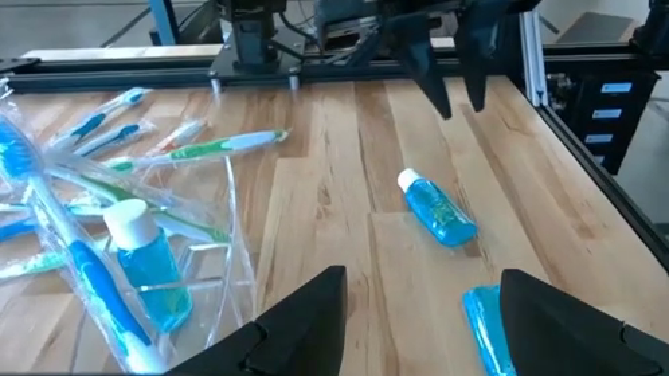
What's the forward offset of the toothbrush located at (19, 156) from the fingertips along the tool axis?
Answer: 0.087 m
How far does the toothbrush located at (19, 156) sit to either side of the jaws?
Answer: left 0.169 m
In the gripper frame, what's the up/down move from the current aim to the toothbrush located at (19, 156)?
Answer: up 0.017 m
